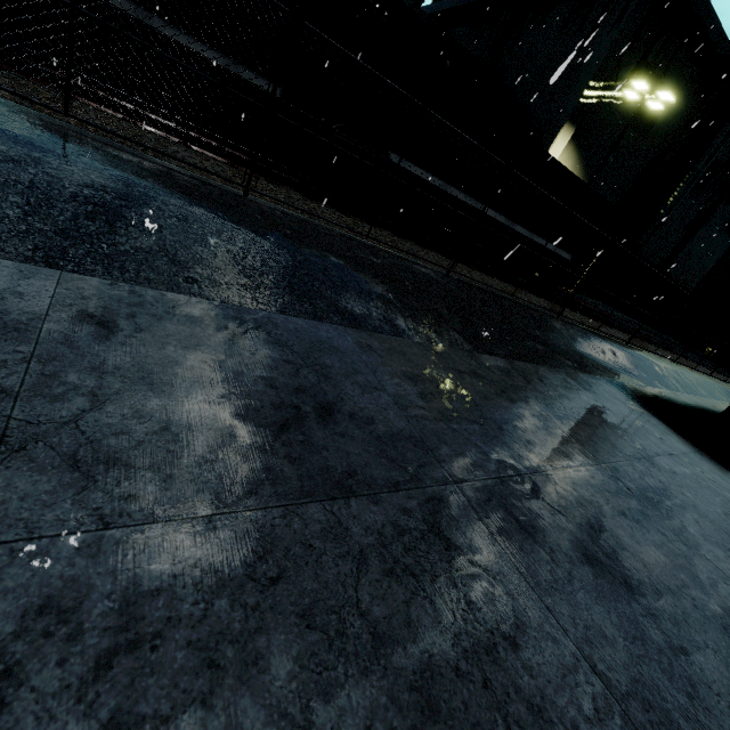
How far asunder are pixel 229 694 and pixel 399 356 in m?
1.86

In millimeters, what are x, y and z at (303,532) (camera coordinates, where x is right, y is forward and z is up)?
(-166, 992, -454)

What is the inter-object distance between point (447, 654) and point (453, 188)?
1339 cm

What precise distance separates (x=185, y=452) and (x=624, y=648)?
1.46 m

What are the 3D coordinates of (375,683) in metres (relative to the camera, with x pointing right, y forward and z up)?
(0.02, 0.77, -0.67)

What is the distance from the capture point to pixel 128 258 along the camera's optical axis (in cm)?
275

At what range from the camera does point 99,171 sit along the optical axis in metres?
3.40

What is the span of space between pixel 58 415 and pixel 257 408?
0.55 m

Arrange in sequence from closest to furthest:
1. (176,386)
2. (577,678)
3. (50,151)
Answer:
(577,678) → (176,386) → (50,151)

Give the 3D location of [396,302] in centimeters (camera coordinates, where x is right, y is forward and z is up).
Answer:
(38, 447, 76)

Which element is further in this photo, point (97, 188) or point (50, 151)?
point (50, 151)

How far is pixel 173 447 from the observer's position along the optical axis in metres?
1.04

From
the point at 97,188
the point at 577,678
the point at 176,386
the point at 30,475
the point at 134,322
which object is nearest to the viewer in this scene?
the point at 30,475

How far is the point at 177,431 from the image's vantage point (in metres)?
1.09

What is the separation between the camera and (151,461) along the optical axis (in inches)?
38.3

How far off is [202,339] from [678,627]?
2116 mm

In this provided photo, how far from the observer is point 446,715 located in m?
0.77

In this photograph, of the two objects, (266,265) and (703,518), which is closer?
(703,518)

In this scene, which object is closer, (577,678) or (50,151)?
(577,678)

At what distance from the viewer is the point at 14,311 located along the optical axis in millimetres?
1216

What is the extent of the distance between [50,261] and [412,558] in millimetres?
2861

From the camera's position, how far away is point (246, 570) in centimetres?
84

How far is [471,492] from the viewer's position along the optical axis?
1464 millimetres
